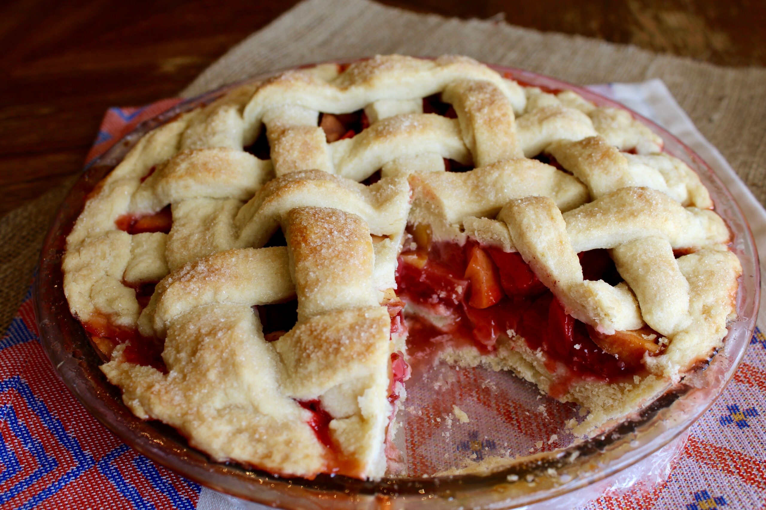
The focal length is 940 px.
Input: the depth at the pie?
[A] 12.5 in
[B] 6.1 in
[C] 2.9 in
Output: A
Input: depth of pixel (462,428)
[A] 13.2 in
[B] 2.3 in
[C] 4.1 in
[D] 7.4 in
Output: A
Input: Which is further into the scene, pixel (510,288) or pixel (17,235)?
[A] pixel (17,235)
[B] pixel (510,288)
Output: A
Input: What's the depth to pixel (662,246)?
[A] 8.3 in
[B] 12.6 in
Output: B
